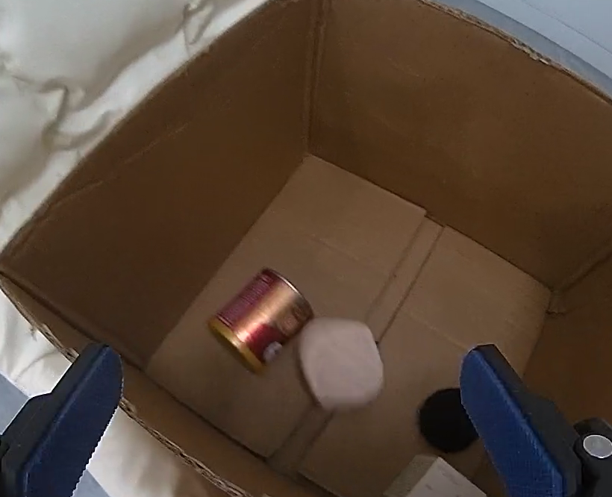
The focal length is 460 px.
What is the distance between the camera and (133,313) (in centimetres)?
29.9

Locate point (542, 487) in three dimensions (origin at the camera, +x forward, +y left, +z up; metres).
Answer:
(0.069, -0.044, -0.045)

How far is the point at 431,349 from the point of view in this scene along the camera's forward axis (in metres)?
0.37

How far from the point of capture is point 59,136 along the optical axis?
307 mm

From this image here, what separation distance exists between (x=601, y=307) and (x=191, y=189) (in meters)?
0.31

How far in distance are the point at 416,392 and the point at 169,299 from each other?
211 mm

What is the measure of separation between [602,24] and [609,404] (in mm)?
1221

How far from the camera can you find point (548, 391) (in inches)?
12.16

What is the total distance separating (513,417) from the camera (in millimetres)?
85

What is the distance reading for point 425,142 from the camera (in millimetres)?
350

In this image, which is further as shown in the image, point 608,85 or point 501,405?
point 608,85

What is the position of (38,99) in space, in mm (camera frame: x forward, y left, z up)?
(278, 193, 106)

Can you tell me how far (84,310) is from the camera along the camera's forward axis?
0.24 metres

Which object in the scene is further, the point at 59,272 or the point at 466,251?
the point at 466,251

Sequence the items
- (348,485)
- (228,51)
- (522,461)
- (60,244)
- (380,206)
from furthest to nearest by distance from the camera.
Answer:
(380,206)
(348,485)
(228,51)
(60,244)
(522,461)

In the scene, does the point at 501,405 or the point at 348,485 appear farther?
the point at 348,485

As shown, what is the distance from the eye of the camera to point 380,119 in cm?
35.9

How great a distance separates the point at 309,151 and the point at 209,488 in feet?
1.05

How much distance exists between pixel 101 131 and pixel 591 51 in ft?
4.36

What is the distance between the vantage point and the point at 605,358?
255mm

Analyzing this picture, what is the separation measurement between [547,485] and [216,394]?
31.6 cm

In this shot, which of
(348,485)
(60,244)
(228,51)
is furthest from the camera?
(348,485)

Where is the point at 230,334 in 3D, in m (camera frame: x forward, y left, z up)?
(0.325, 0.054, -0.063)
